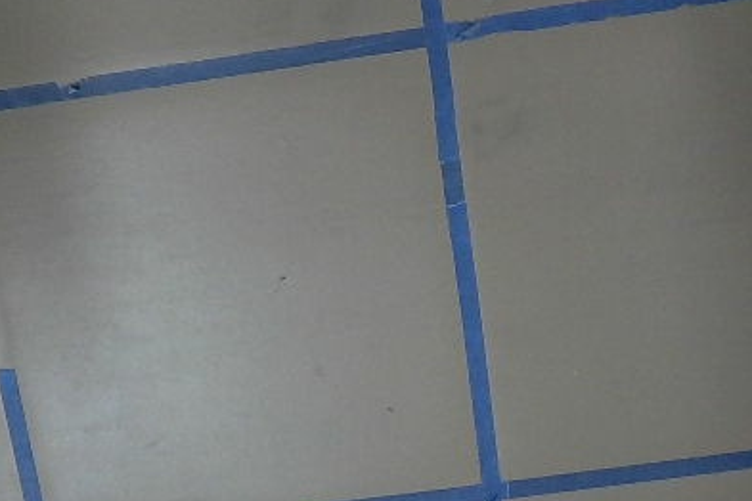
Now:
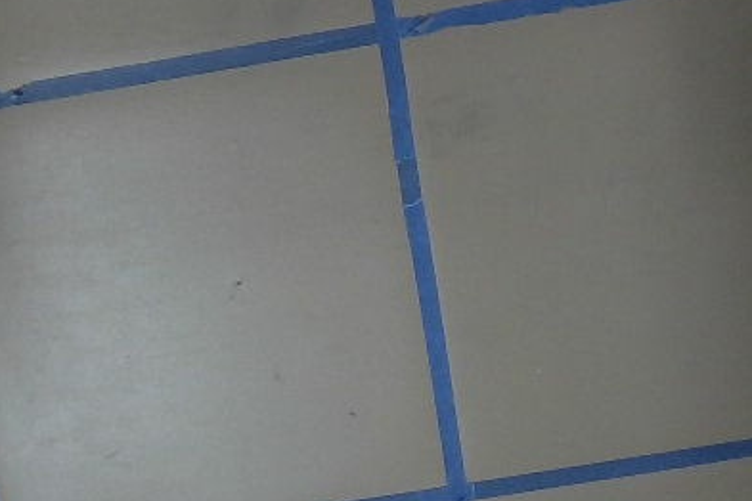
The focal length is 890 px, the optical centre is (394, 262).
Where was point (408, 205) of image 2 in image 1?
[451, 205]
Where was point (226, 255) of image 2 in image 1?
[272, 250]
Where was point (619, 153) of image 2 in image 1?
[659, 160]
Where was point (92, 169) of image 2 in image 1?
[145, 163]
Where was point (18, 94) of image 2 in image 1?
[75, 88]
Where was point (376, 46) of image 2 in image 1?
[423, 50]
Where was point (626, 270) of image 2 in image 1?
[664, 275]
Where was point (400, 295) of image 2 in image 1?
[441, 294]
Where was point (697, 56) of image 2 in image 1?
[738, 66]
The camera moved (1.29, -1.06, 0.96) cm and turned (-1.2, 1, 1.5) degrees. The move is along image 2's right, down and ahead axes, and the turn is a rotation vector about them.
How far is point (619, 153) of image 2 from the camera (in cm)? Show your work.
Match in image 1: (659, 160)
Lens distortion: small
Corrected for the turn = (659, 160) rotated by (1.2, -1, -1.5) degrees = (640, 135)
Disparity in x = 640 - 619 = 21 px
Pixels from centre = 640 - 394 = 246 px
Depth = (focal length * move right - pixels from centre * move ahead) / disparity = (890 * 1.29 - 246 * 0.96) / 21 = (1148.1 - 236.16) / 21 = 911.94 / 21 = 43.4 cm
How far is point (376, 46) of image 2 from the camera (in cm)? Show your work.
Match in image 1: (423, 50)
Lens distortion: small
Corrected for the turn = (423, 50) rotated by (1.2, -1, -1.5) degrees = (402, 30)
Disparity in x = 402 - 376 = 26 px
Pixels from centre = 402 - 394 = 8 px
Depth = (focal length * move right - pixels from centre * move ahead) / disparity = (890 * 1.29 - 8 * 0.96) / 26 = (1148.1 - 7.68) / 26 = 1140.42 / 26 = 43.9 cm
